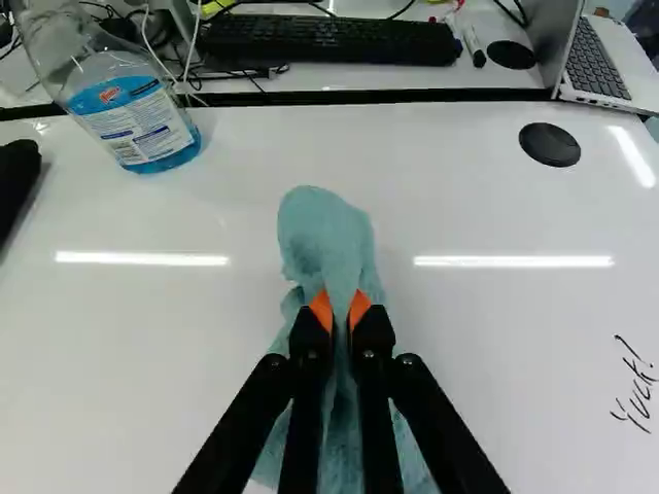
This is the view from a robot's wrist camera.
Now find how far the tabletop seen at 515,349 is from the spot at pixel 223,216. [centimeters] Tell me briefly.
Answer:
36 centimetres or so.
Compare the spot at pixel 488,165 with the tabletop seen at 515,349: which one is closer to the camera? Tell me briefly.
Answer:
The tabletop seen at 515,349, I think.
Measured from the camera, is the spot at pixel 223,216 farther than the spot at pixel 539,378?
Answer:
Yes
is the spot at pixel 421,369 behind the spot at pixel 110,384 depth-wise
Answer:
No
Depth check: which is nearer the camera, the spot at pixel 438,141 or the spot at pixel 265,212? Tell me briefly.
Answer:
The spot at pixel 265,212, I think.
Determine the distance from the spot at pixel 421,369 to the spot at pixel 488,165. [centimeters] Tell me briefly.
Answer:
Somewhere around 34 centimetres.
Judging from the image, how far is the spot at pixel 438,141 from the spot at pixel 265,212? [centimeters] Tell me briefly.
Answer:
Roughly 27 centimetres.
